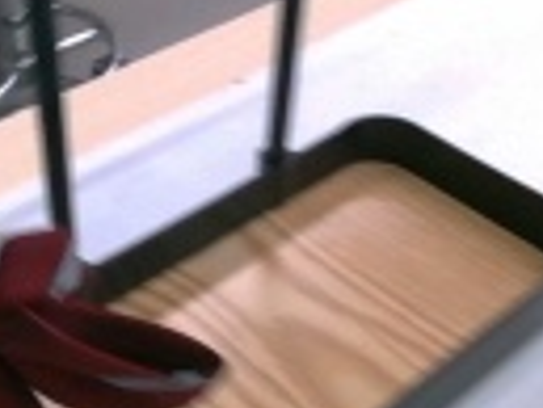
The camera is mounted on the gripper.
- Which of the two, point x=519, y=233 or point x=515, y=73, is further from the camera?
= point x=515, y=73
- Where along the depth axis is point x=23, y=317, counting from the camera, in mm?
= 180
- what depth is point x=98, y=237 at
(in mm)
= 340
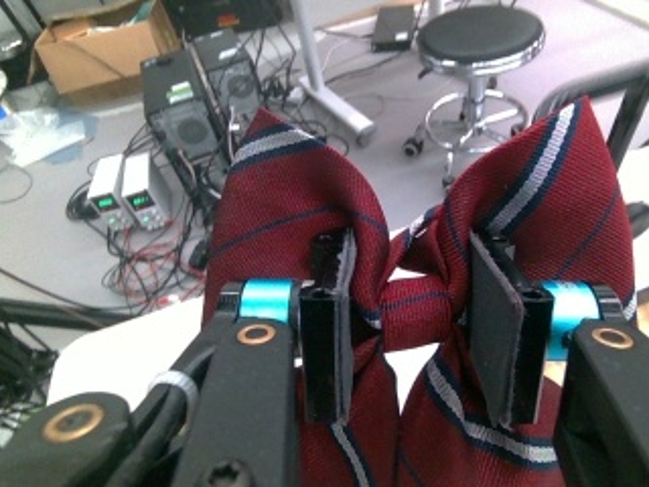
- Which of the two, point x=467, y=274 or point x=414, y=163, is further from the camera?
= point x=414, y=163
- Where along the depth axis is point x=252, y=39, counting from the camera, in mm?
= 2340
- what depth is point x=63, y=388 at
(in mm)
= 348
